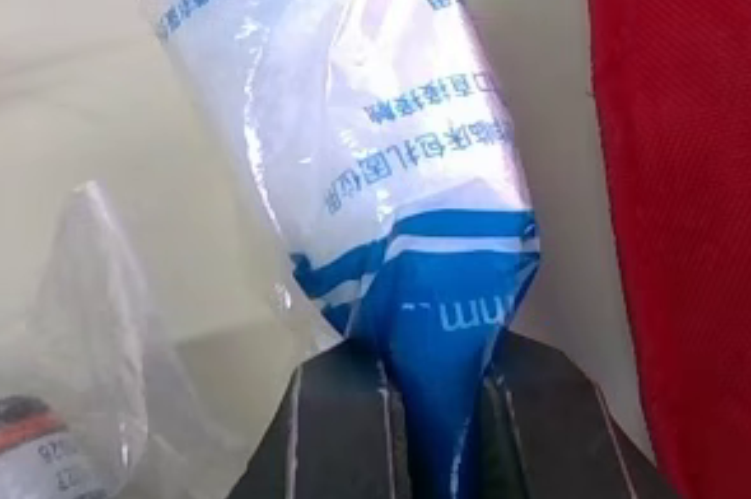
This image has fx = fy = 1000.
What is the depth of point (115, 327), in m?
0.113
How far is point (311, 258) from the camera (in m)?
0.087
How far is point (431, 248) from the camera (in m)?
0.083
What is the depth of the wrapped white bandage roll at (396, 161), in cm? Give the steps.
True size ≈ 2.3 cm
Edges: (270, 223), (505, 108)
Size in pixels = sqrt((505 - 270)^2 + (223 - 108)^2) = 262 px
Distance from the camera = focal length * true size / size in pixels = 1000 * 2.3 / 262 = 8.8 cm
